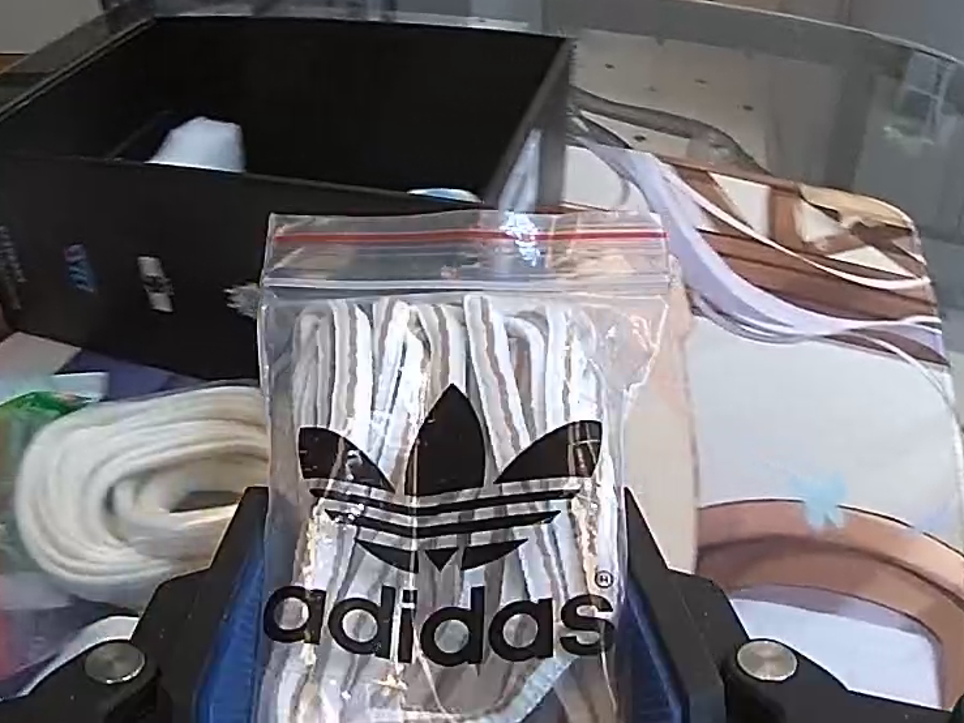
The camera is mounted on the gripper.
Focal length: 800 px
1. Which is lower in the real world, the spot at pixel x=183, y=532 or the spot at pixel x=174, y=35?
the spot at pixel x=183, y=532
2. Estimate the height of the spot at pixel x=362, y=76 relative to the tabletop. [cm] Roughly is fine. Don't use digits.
six centimetres
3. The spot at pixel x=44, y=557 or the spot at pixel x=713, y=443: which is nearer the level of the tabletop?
the spot at pixel x=713, y=443
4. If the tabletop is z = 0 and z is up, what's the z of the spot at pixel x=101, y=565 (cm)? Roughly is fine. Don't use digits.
two centimetres
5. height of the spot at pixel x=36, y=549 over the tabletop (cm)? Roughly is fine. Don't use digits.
two centimetres
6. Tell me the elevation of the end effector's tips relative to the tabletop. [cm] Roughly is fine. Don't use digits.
five centimetres
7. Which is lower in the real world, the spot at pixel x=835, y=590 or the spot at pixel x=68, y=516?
the spot at pixel x=835, y=590
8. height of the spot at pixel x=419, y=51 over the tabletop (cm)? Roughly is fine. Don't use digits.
seven centimetres
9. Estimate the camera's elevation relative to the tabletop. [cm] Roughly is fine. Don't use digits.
sixteen centimetres
